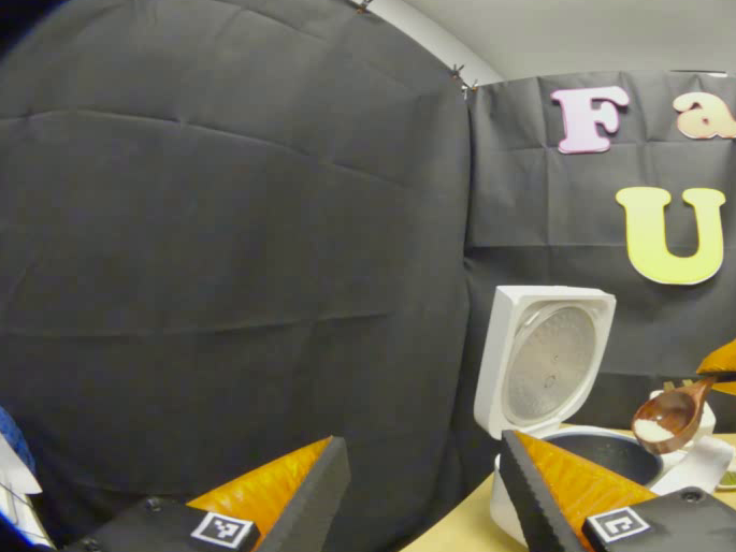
Q: How far from the camera would you say point x=540, y=449 is? (in m) Digits only.
A: 0.113
Q: Tell me how far into the scene point x=420, y=313 sits, measured from the camera. (in m) Digits only.
A: 1.018
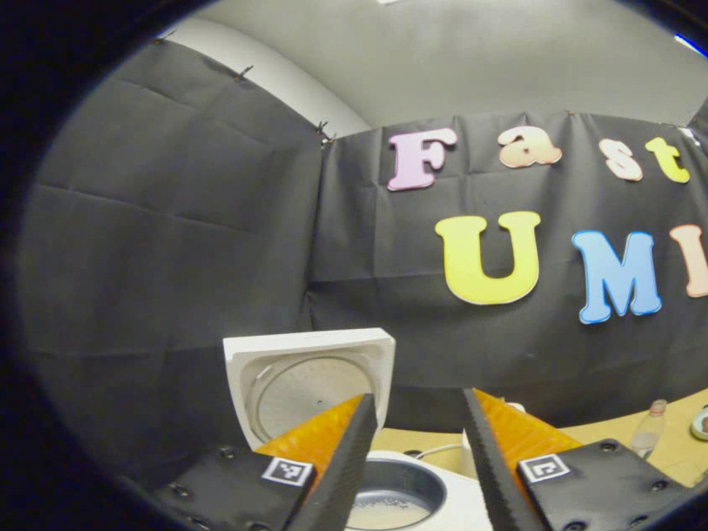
Q: How far from the camera would you say point x=255, y=289 is? (in m) Digits only.
A: 0.904
Q: Tell me how far into the scene point x=458, y=159 sits, measured from the camera. (in m) Digits only.
A: 0.942
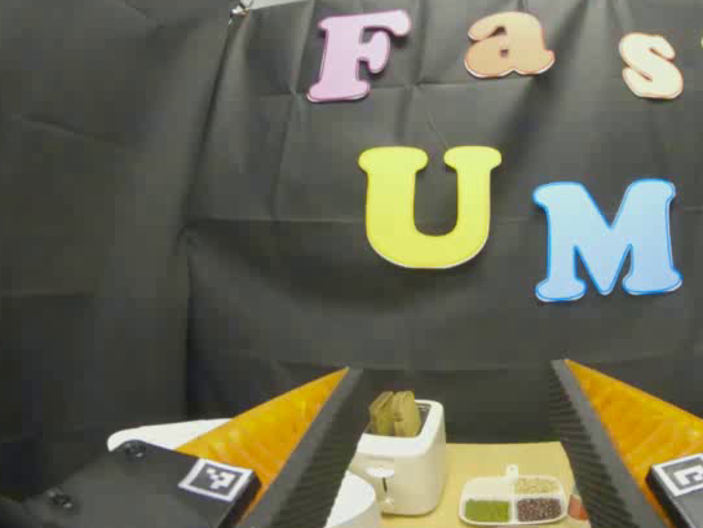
Q: How far from the camera would you say point x=172, y=194 is? (in m) Digits only.
A: 1.131
Q: Tell me how far into the scene point x=584, y=3 sits, measured from the camera. (in m) Digits only.
A: 0.802
